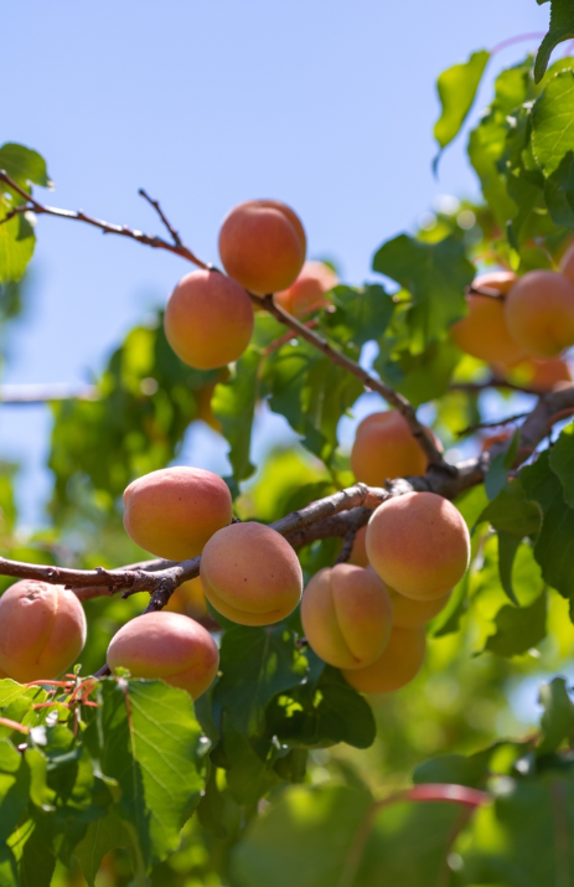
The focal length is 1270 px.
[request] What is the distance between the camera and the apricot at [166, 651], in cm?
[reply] 49.6 centimeters, roughly.
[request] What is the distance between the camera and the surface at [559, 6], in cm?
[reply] 51.8 centimeters, roughly.
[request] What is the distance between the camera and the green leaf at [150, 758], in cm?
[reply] 46.3 centimeters, roughly.
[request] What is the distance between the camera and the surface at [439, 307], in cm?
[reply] 73.8 centimeters, roughly.
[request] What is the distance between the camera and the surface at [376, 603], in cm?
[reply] 57.6 centimeters, roughly.
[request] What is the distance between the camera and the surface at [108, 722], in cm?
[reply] 46.4 centimeters, roughly.
